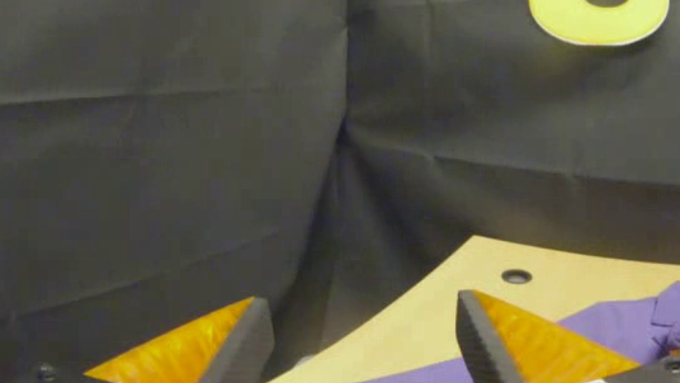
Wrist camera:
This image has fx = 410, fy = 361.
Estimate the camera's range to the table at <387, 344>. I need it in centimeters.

53.3

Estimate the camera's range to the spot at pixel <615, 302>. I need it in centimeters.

51.9

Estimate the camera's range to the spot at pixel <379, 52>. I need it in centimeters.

104.2

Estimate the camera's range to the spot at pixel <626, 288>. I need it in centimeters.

58.2

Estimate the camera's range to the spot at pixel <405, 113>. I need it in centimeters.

102.0

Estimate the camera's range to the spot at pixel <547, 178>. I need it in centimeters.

79.1

